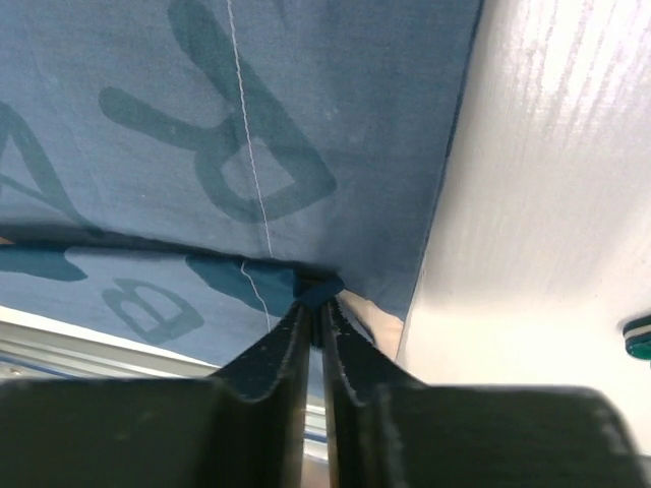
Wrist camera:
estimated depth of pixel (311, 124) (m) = 0.098
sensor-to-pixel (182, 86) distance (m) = 0.100
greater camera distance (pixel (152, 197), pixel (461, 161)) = pixel (152, 197)
